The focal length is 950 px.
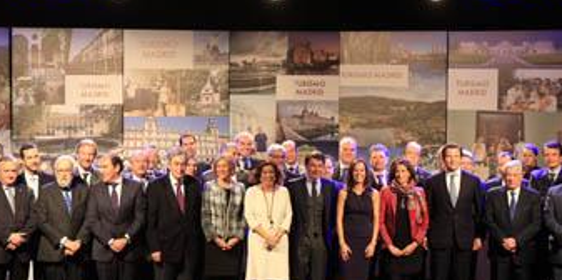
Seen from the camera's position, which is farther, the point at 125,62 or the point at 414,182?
the point at 125,62

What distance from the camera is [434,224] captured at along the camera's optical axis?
8.77 m

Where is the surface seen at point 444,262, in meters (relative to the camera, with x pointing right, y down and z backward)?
(1.48, 1.12, -8.75)

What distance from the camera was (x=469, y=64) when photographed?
11.5 meters

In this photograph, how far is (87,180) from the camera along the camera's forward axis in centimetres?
869

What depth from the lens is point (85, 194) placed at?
808 cm

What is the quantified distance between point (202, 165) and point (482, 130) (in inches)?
133

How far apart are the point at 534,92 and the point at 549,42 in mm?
600

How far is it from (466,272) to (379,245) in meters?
0.82

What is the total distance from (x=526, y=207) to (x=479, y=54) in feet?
11.0

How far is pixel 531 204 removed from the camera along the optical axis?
8.58m

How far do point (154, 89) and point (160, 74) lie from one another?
0.20 meters

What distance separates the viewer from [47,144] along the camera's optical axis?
1094 centimetres

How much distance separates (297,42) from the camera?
11518mm

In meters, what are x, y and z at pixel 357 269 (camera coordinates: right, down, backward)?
(0.69, 1.16, -8.58)

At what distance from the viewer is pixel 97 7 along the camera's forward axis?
440 inches

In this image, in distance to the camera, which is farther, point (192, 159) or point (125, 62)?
point (125, 62)

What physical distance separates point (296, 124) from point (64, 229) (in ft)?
13.9

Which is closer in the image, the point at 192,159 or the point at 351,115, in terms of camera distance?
the point at 192,159

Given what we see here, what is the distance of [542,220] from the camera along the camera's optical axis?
8.67 meters

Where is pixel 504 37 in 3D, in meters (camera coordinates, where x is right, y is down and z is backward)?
(2.63, -1.21, -11.46)
